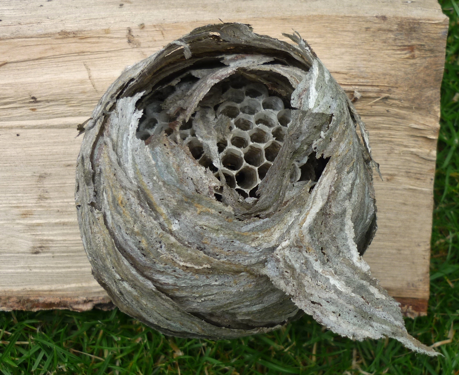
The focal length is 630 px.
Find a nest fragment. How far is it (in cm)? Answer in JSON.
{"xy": [232, 194], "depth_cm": 18.2}
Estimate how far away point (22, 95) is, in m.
0.249
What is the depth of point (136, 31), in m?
0.251
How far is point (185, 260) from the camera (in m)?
0.180
